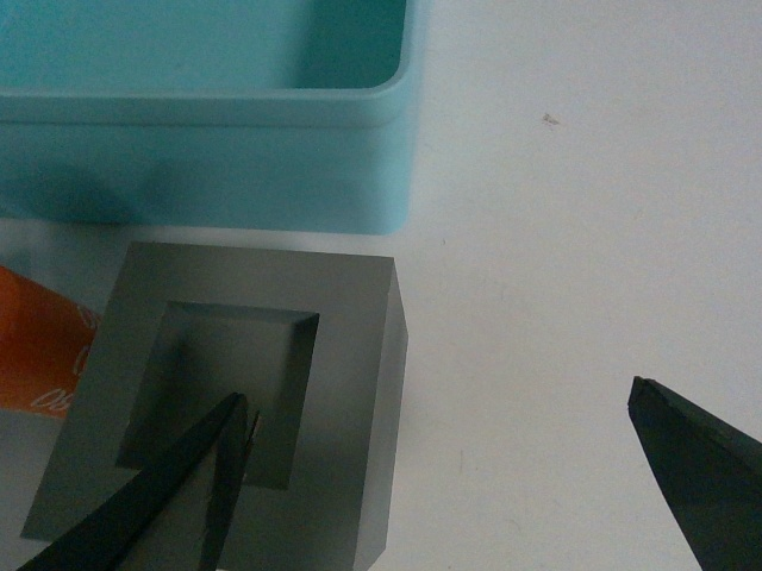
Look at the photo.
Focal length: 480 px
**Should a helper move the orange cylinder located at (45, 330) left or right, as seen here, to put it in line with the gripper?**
right

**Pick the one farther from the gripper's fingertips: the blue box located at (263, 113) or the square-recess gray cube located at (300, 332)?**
blue box

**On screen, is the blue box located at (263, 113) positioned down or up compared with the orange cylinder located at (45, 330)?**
up

